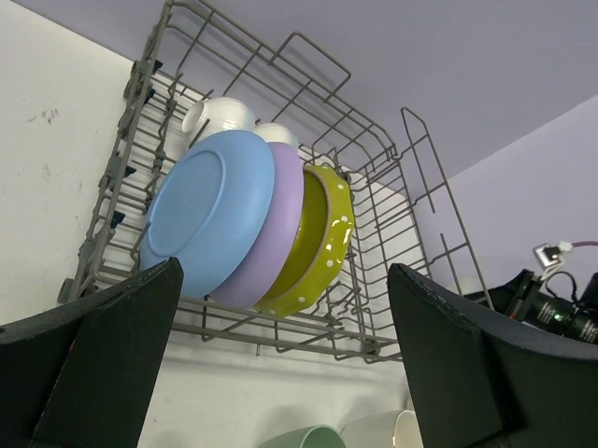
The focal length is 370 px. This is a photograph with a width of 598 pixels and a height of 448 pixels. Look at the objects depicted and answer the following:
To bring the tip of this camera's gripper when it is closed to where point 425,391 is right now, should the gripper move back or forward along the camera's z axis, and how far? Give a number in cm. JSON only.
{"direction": "back", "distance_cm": 4.2}

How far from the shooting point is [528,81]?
2.389 ft

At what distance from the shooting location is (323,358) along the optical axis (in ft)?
1.93

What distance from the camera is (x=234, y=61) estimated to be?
61.2 centimetres

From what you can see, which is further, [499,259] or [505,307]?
[499,259]

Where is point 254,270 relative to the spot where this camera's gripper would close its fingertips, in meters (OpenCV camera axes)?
(-0.033, 0.022, 0.183)

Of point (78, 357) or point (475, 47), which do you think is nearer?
point (78, 357)

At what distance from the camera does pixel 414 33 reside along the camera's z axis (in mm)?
605

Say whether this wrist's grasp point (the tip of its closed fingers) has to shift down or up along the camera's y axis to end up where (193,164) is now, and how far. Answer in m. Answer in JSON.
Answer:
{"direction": "up", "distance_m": 0.084}

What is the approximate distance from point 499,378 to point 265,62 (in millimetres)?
632

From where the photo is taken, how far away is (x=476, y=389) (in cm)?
7.6

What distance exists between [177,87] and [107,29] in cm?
12.9

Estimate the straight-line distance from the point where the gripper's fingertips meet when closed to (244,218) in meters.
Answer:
0.17

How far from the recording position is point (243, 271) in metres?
0.33

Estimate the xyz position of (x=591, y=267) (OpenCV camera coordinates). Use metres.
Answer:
(0.594, 0.083, 0.730)

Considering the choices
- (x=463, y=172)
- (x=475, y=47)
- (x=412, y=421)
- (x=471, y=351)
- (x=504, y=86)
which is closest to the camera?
(x=471, y=351)

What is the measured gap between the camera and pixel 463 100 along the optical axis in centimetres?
75.3

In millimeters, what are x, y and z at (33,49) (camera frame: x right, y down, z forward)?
(-356, -238, 487)

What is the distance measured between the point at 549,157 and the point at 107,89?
0.92 metres

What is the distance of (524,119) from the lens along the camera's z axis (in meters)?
0.83

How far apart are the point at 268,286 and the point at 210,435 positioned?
220 mm

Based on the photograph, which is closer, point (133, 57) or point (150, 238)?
point (150, 238)

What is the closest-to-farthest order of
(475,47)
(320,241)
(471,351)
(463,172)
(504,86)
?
(471,351) < (320,241) < (475,47) < (504,86) < (463,172)

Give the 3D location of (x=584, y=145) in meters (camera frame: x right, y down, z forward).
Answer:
(0.627, -0.178, 0.791)

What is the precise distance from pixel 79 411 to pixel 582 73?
0.96 meters

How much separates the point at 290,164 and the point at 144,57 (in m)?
0.32

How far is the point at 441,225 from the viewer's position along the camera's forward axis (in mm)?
1000
